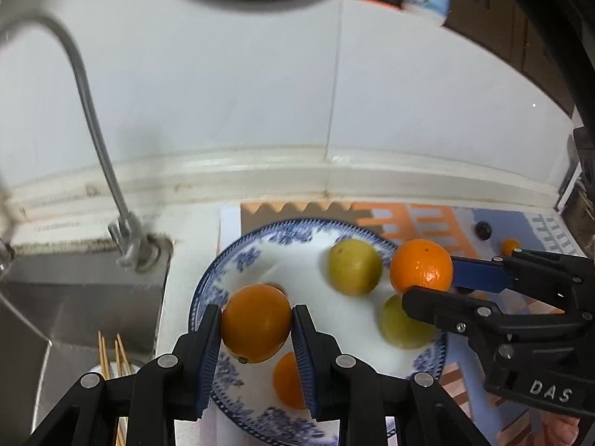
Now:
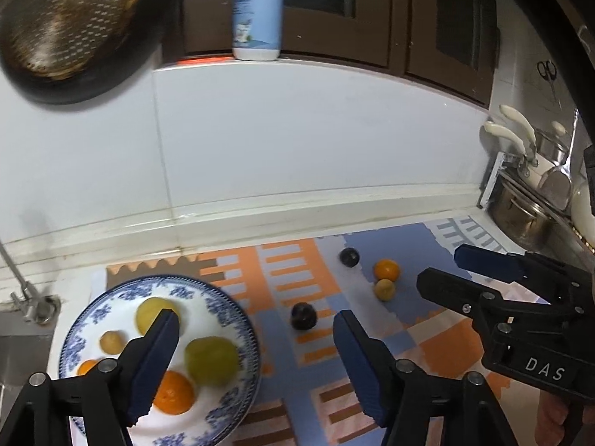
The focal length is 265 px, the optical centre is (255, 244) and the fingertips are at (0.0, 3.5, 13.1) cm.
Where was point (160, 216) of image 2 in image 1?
[310, 154]
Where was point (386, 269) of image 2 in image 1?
[511, 248]
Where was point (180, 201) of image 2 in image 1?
[336, 142]
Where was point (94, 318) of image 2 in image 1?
[238, 264]
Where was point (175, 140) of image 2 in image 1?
[351, 74]
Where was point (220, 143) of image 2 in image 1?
[392, 91]
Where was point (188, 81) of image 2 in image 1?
[372, 19]
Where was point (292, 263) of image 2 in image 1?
[438, 227]
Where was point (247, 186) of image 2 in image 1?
[403, 140]
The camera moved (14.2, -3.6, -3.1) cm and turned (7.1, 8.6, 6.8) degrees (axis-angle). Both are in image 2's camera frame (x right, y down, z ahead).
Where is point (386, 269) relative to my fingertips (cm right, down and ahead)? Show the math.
Same point in image 1: (511, 248)
Lens distortion: too large to triangulate
Depth ≈ 31.2 cm
Right of the camera ≈ 16.8 cm
Down from the camera ≈ 3.2 cm
Offset = (right, down, depth) − fingertips = (16.8, 3.2, 31.2) − (0.0, 3.5, 13.1) = (16.8, -0.3, 18.1) cm
Between the fingers? no
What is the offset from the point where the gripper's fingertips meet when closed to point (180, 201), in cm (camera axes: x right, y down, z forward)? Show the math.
Same point in image 1: (336, 142)
Lens distortion: too large to triangulate
Depth ≈ 34.5 cm
Right of the camera ≈ -10.2 cm
Down from the camera ≈ -5.8 cm
Offset = (right, down, depth) − fingertips = (-10.2, -5.8, 34.5) − (0.0, 3.5, 13.1) = (-10.2, -9.3, 21.4) cm
Between the fingers? no
